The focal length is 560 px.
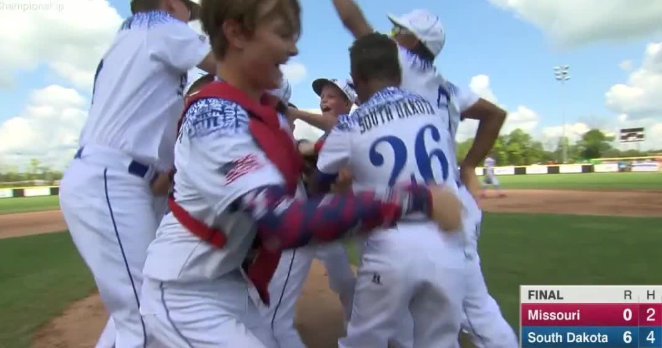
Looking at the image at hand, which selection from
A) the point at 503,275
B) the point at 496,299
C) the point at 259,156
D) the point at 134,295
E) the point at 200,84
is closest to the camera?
the point at 259,156

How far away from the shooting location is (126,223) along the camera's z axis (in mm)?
2328

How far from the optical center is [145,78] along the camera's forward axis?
2.43 meters

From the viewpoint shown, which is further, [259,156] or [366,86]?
[366,86]

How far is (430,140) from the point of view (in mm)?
2381

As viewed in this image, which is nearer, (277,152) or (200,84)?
(277,152)

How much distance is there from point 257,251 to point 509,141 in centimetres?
6356

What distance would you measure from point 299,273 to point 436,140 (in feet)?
3.67

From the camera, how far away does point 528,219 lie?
11664mm

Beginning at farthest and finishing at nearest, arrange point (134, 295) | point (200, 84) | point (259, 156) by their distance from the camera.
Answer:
point (200, 84) > point (134, 295) > point (259, 156)

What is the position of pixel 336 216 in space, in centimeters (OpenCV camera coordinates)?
(1, 10, 127)

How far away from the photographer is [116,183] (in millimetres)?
2366

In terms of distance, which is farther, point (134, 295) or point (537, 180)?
point (537, 180)

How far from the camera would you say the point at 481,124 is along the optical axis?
3.29 meters

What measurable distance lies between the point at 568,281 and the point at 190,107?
520cm

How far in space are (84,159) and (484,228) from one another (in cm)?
904

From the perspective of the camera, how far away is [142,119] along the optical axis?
247 cm

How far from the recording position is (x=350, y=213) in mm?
1284

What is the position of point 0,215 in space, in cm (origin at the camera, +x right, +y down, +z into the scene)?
(-1205, 153, 2048)

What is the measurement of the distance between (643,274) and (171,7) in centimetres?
549

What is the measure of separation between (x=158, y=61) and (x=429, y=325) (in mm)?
1635

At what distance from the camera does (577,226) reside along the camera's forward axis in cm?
1016

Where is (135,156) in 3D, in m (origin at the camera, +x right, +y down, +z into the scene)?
(-0.85, -0.08, 2.43)
